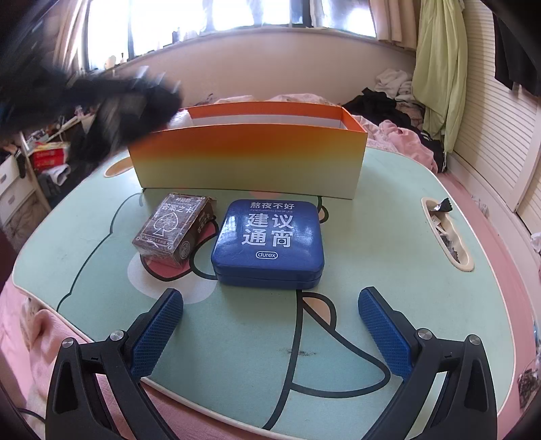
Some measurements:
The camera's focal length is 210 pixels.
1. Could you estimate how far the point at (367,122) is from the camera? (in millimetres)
Somewhere near 534 mm.
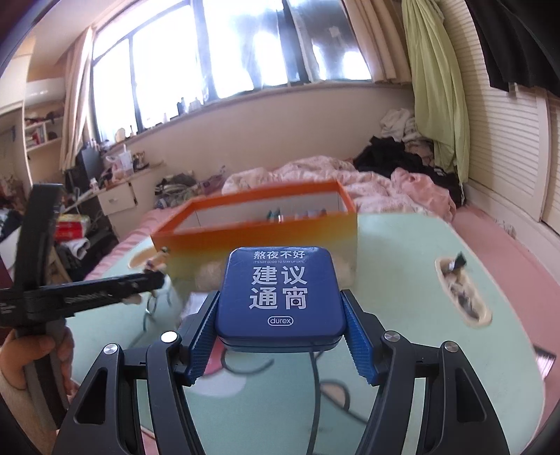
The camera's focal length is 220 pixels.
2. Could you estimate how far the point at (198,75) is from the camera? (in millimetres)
Somewhere near 1159 mm.
